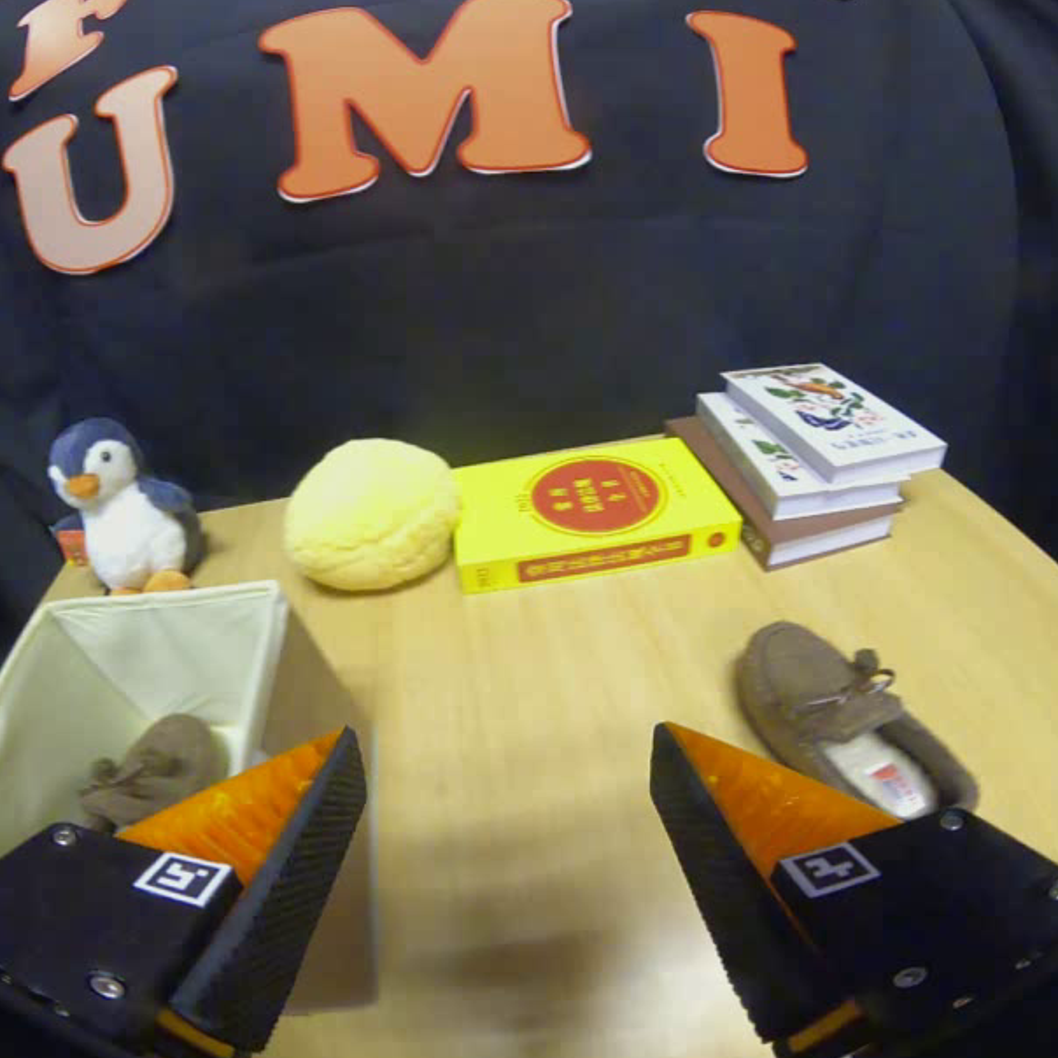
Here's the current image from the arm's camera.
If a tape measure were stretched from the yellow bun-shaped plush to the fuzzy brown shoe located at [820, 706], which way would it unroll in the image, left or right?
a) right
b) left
a

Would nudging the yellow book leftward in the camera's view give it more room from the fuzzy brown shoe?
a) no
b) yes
b

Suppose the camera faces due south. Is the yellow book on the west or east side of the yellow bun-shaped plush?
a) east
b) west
b

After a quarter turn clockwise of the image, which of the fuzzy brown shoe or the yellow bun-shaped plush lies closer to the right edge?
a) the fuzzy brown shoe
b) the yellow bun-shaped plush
b

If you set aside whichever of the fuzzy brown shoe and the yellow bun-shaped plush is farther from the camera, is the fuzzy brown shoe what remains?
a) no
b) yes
b

